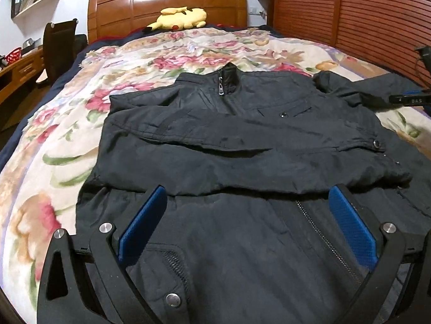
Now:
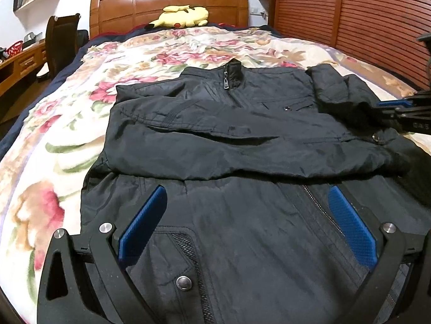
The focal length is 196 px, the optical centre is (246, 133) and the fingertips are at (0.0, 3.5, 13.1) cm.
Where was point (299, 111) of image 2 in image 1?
[295, 117]
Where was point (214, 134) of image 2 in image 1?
[205, 147]
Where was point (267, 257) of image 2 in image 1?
[255, 275]
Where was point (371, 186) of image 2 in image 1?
[369, 200]
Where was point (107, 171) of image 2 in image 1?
[99, 186]
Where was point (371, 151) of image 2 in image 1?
[369, 162]
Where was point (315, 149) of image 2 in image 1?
[309, 162]
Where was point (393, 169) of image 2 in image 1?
[393, 180]
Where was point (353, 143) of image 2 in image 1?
[352, 153]
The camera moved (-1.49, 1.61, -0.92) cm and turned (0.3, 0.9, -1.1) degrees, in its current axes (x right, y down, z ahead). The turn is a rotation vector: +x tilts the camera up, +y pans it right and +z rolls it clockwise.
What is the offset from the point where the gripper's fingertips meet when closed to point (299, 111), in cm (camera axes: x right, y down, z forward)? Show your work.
Same point in image 1: (295, 117)
Lens distortion: small
With the camera's turn undone = (295, 117) rotated by (-0.3, -0.9, 1.1) degrees = (292, 119)
Disparity in y = 119 - 111 = 8 px, too small to triangulate
Depth ≈ 34.2 cm
Right of the camera ≈ 9.5 cm
Down from the camera ≈ -3.9 cm
Offset = (right, down, depth) - fingertips = (9.5, -3.9, 34.2) - (0.0, 3.5, 13.1) = (9.5, -7.4, 21.1) cm
Between the fingers? no
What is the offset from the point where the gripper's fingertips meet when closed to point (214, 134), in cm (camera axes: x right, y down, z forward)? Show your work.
Same point in image 1: (205, 147)
Lens distortion: small
With the camera's turn undone = (205, 147) rotated by (-0.3, -0.9, 1.1) degrees = (201, 147)
Disparity in x = 201 - 214 = -13 px
Pixels from centre = 201 - 246 = -45 px
Depth = (focal length * move right - pixels from centre * move ahead) / disparity = (196 * (-1.49) - (-45) * (-0.92)) / (-13) = (-292.04 - 41.4) / (-13) = -333.44 / (-13) = 25.6 cm
Right of the camera = (x - centre x) * depth / focal length = (214 - 246) * 25.6 / 196 = -4.2 cm
Down from the camera = (y - centre y) * depth / focal length = (134 - 133) * 25.6 / 196 = 0.1 cm
Offset = (right, down, depth) - fingertips = (-4.2, 0.1, 25.6) - (0.0, 3.5, 13.1) = (-4.2, -3.4, 12.5) cm
Between the fingers? no
